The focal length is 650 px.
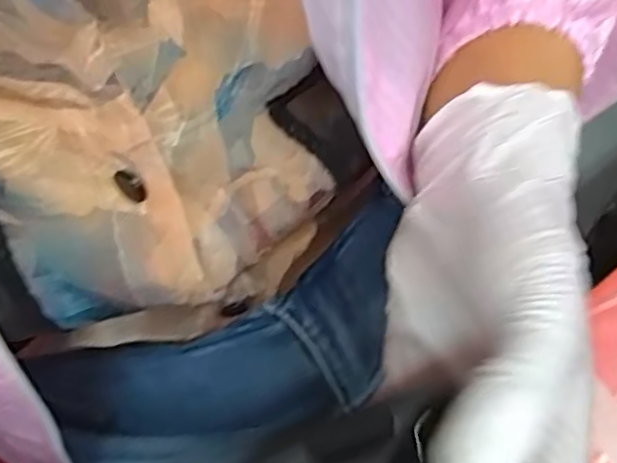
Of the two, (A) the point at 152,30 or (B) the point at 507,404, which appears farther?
(A) the point at 152,30

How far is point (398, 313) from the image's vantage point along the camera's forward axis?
21.6cm

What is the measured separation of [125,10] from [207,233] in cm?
6.6

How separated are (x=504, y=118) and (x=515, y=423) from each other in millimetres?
112

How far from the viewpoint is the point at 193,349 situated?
0.33 meters

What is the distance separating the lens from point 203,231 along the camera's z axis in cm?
20.8

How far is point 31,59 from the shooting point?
0.598 ft

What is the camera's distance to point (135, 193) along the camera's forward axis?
199 mm

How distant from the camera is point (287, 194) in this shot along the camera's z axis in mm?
209

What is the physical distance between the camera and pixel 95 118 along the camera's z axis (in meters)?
0.19

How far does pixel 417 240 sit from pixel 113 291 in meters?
0.10

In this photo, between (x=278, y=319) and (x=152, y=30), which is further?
(x=278, y=319)

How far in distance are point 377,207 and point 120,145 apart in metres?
0.19

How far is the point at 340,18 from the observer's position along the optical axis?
16.2cm

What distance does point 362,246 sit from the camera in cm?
34.6

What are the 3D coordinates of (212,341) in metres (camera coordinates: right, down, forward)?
(-0.046, 0.057, 0.331)

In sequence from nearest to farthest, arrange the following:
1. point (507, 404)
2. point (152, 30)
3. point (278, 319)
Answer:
point (507, 404) → point (152, 30) → point (278, 319)

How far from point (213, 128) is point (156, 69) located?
23mm

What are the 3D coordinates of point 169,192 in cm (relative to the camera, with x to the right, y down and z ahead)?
(-3.9, -1.0, 19.9)

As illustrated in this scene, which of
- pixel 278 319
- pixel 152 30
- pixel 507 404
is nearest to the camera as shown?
pixel 507 404

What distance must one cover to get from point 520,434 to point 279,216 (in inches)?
4.24

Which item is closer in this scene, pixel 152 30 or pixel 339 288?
pixel 152 30

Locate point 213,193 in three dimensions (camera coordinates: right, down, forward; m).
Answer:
(-0.028, -0.011, 0.210)
